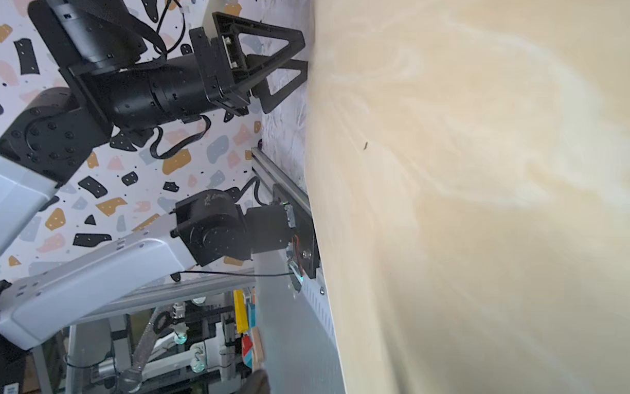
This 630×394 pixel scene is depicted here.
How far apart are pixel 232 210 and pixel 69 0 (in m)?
0.25

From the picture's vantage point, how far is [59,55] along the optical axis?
345mm

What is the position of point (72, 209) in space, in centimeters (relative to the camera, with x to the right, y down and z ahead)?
(-44.1, 2.1, 74.1)

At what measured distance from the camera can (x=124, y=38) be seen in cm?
35.1

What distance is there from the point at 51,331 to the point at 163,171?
1.173 feet

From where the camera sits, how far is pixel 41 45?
655mm

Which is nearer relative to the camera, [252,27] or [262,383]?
[262,383]

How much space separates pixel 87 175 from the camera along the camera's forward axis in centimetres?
73.1

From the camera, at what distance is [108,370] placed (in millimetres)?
939

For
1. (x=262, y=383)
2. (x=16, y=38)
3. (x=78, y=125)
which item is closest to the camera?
(x=262, y=383)

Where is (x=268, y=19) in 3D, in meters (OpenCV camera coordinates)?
(-0.071, -0.279, 0.600)

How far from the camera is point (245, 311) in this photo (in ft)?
3.15

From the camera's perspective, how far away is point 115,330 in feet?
3.00

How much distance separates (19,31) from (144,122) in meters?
0.43

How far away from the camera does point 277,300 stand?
0.68 metres

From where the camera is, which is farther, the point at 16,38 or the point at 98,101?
the point at 16,38

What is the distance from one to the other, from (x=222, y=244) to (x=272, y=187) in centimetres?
19.7

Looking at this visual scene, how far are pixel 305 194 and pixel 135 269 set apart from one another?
22.1cm

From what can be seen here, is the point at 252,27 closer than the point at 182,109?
Yes

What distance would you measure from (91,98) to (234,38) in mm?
148

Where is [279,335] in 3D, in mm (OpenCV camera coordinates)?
(-60, 246, 693)

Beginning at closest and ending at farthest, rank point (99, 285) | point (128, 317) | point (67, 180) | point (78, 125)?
point (78, 125) < point (67, 180) < point (99, 285) < point (128, 317)

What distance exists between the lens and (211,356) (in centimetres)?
137.2
